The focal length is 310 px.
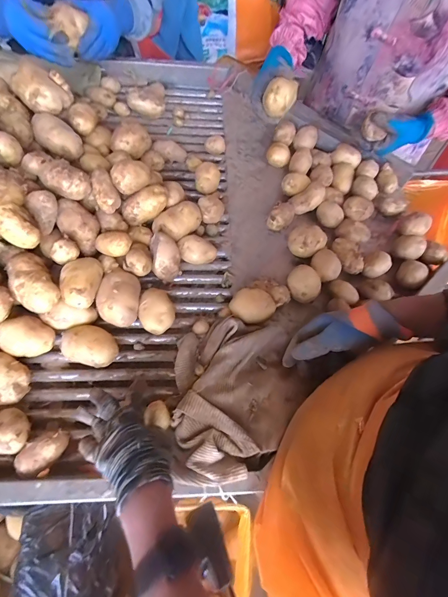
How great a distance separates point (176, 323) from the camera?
55.5 centimetres

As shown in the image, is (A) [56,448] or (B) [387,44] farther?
(B) [387,44]

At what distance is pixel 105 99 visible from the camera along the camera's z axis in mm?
794

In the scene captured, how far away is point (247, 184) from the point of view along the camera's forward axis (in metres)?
0.748

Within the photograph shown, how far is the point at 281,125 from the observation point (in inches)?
30.42

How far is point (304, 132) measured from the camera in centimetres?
75.3

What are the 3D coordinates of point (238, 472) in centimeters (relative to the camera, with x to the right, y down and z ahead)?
(2.0, 23.4, 41.2)

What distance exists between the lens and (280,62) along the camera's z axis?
24.80 inches

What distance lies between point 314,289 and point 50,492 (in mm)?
501

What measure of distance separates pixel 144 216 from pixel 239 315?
0.261m

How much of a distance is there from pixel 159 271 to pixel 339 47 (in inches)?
26.85

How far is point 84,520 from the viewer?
509 millimetres

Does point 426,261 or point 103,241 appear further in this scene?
point 426,261

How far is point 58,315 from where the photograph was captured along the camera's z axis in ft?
1.644

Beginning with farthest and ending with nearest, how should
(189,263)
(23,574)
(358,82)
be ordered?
(358,82)
(189,263)
(23,574)

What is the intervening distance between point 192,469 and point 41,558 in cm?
24.2

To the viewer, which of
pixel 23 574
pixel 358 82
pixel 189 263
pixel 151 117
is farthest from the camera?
pixel 151 117

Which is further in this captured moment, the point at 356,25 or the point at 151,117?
the point at 151,117

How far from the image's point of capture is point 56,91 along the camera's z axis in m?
0.595

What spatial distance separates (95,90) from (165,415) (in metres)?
0.823

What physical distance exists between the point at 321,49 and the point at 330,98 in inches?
4.25

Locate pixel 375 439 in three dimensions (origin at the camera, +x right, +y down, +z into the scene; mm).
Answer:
(133, 124, 270)

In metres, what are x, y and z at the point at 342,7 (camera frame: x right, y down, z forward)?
(0.256, -0.628, 0.662)
